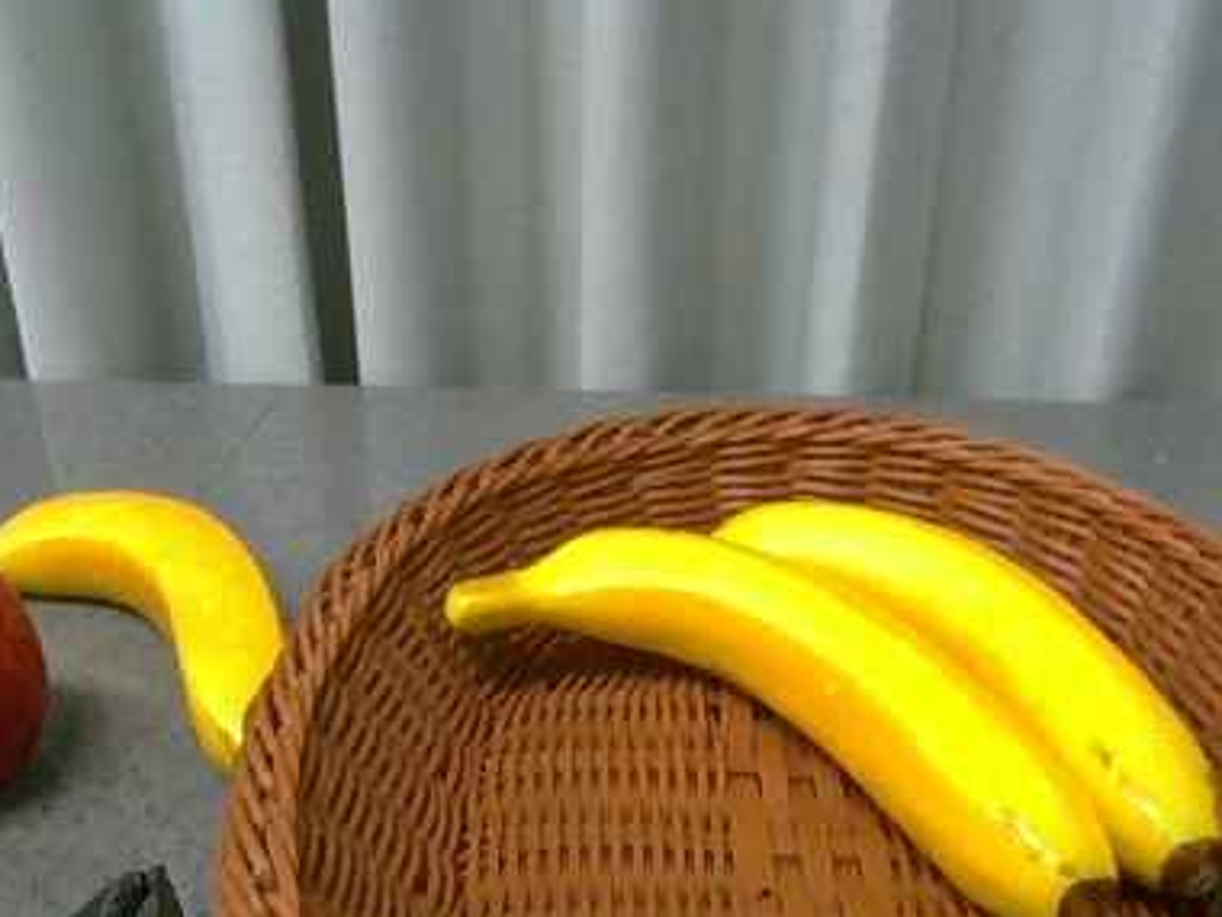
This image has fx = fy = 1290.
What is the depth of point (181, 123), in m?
0.620
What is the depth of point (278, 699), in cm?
29.5
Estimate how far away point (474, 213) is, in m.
0.644
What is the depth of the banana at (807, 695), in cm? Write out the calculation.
True size ≈ 16.9 cm
Edge pixels: (545, 557), (1112, 856)
Size in the image = √((1112 - 545)² + (856 - 557)²) = 641 px
Depth = focal length · true size / size in the image = 1290 · 16.9 / 641 = 34.0 cm
